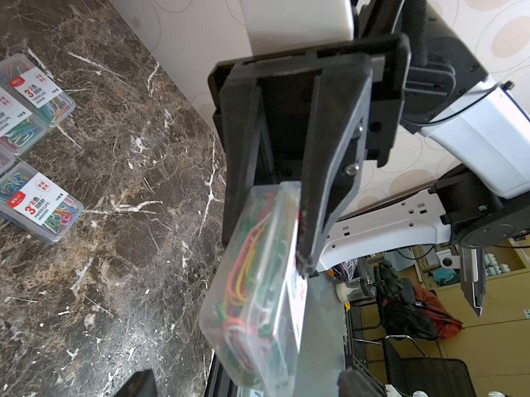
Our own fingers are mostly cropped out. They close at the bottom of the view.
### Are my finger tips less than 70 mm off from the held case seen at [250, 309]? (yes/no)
yes

